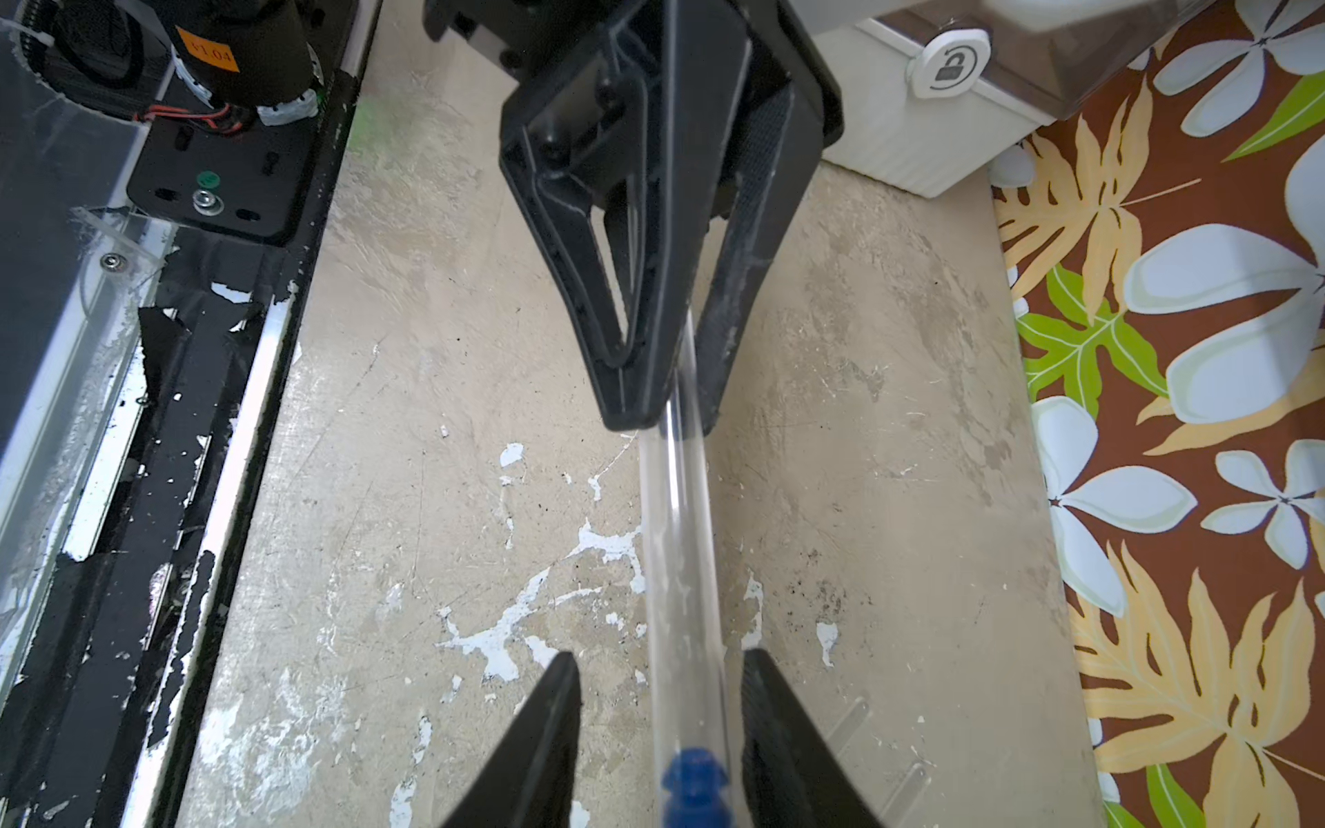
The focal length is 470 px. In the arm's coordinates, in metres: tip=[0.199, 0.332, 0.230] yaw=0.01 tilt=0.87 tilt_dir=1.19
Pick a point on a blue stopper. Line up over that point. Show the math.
Blue stopper: pixel (691, 784)
Where the gripper would land: (663, 677)
Gap right in the picture ≈ 0.000 m
Gap up in the picture ≈ -0.014 m
Picture right, in the arm's axes = (cos(yaw), sin(yaw)) = (cos(0.01), sin(0.01)) = (1.000, 0.010)
Picture up, in the arm's axes = (-sin(yaw), cos(yaw)) = (-0.010, 1.000)
Move = gap right × picture right + gap up × picture up = 0.000 × (1.000, 0.010) + (-0.014) × (-0.010, 1.000) = (0.000, -0.014) m
Goal = tip + move = (0.199, 0.332) + (0.000, -0.014) = (0.199, 0.318) m
Distance to move = √(0.000² + (-0.014)²) = 0.014 m
Already lined up (within 0.02 m)? 0.014 < 0.02, so yes
